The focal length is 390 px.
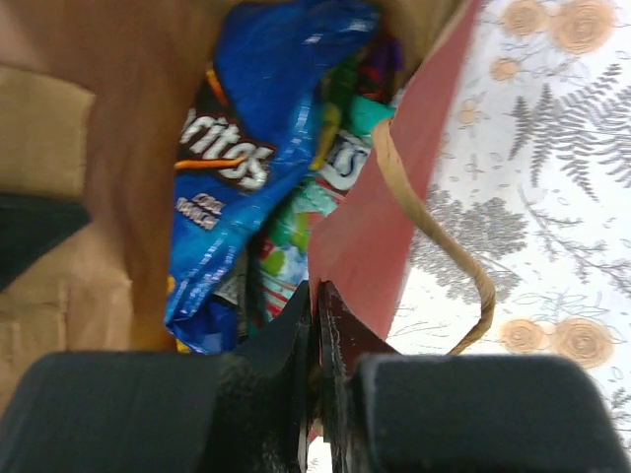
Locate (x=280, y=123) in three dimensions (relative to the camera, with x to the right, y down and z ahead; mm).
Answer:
(-22, -68, 223)

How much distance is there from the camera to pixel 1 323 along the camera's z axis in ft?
0.57

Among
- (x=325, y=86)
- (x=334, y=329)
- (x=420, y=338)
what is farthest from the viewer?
(x=420, y=338)

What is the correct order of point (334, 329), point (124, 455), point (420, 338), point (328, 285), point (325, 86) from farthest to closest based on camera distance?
1. point (420, 338)
2. point (325, 86)
3. point (328, 285)
4. point (334, 329)
5. point (124, 455)

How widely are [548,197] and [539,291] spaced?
0.241ft

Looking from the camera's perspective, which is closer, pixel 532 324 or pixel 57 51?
pixel 57 51

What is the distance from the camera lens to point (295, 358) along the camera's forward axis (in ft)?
0.25

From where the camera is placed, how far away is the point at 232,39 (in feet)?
0.79

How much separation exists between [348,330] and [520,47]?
1.006 feet

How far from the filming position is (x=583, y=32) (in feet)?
0.92

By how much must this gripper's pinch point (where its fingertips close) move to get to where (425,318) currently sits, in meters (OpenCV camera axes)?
(0.093, 0.049, 0.186)

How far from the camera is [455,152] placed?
1.047ft

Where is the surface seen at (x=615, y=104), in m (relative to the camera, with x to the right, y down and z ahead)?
(0.216, -0.099, 0.277)

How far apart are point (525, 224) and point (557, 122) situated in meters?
0.08

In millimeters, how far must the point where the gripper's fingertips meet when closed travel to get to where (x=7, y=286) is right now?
133

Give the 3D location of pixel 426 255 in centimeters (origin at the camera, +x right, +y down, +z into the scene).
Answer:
(9.2, 1.3, 33.2)

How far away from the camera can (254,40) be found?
9.28 inches

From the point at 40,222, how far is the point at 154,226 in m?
0.07

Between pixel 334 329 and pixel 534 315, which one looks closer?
pixel 334 329

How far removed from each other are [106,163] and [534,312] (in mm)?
315

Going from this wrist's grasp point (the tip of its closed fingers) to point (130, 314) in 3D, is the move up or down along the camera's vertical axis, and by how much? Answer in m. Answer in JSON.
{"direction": "down", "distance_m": 0.025}

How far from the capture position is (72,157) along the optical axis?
0.18m

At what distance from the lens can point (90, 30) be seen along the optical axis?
0.559ft

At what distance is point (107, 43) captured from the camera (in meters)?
0.18

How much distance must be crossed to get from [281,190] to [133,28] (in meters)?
0.11

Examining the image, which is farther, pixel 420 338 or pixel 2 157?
pixel 420 338

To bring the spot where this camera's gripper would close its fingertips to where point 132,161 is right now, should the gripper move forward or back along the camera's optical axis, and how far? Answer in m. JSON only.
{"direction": "forward", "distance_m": 0.063}
